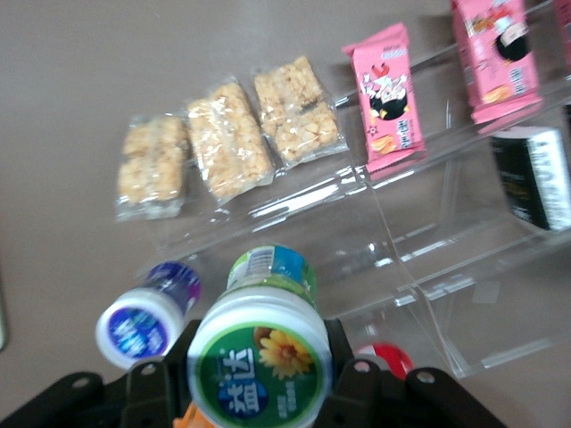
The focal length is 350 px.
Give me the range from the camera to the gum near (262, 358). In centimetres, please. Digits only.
12.3
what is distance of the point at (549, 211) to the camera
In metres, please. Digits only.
0.248
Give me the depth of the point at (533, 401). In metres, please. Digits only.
0.436
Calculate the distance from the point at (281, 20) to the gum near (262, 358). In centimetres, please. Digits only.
34.5
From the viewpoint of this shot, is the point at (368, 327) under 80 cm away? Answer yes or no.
yes
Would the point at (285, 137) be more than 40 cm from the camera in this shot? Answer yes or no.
no
